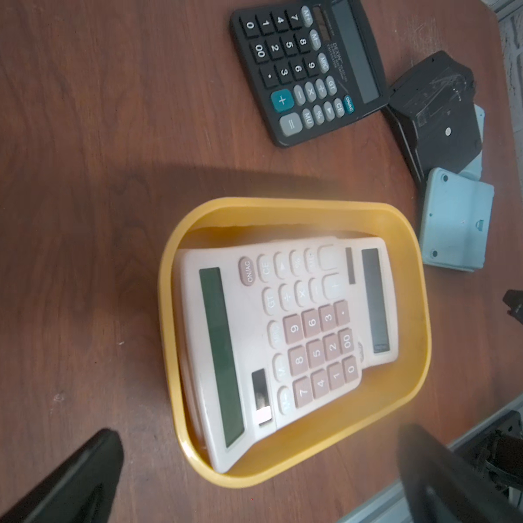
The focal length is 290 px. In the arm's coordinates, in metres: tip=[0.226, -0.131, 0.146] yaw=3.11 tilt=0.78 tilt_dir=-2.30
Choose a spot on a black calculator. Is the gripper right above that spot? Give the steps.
Black calculator: pixel (310, 59)
Where the gripper would land: (183, 378)
Error right in the picture ≈ 0.127 m
Error up in the picture ≈ 0.260 m
Picture right, in the arm's axes = (cos(yaw), sin(yaw)) = (cos(3.11), sin(3.11)) = (-1.000, 0.032)
Picture up, in the arm's axes = (-sin(yaw), cos(yaw)) = (-0.032, -1.000)
Move = error right · picture right + error up · picture up = 0.127 · (-1.000, 0.032) + 0.260 · (-0.032, -1.000) = (-0.135, -0.256) m
New position = tip + move = (0.226, -0.131) + (-0.135, -0.256) = (0.091, -0.387) m
Length of the move = √((-0.135)² + (-0.256)²) = 0.289 m
Lined up (within 0.02 m)? 0.289 ≥ 0.02, so no
